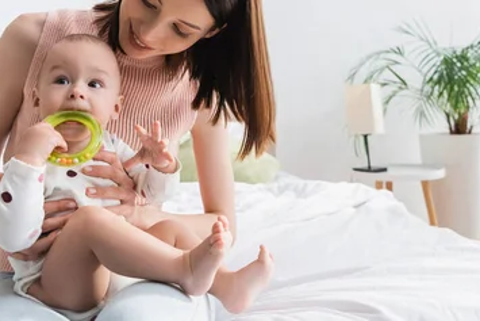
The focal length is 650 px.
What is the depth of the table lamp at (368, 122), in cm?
279.7
